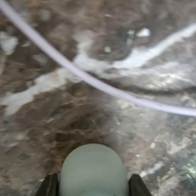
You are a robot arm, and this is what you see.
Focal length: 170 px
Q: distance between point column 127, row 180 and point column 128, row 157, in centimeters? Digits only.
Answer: 1.6
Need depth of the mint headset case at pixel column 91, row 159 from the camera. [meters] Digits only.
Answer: 0.098
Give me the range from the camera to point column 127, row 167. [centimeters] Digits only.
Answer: 11.4
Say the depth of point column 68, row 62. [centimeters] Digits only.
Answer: 8.4
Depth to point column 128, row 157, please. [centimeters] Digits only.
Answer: 11.1
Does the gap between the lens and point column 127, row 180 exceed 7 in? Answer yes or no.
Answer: no
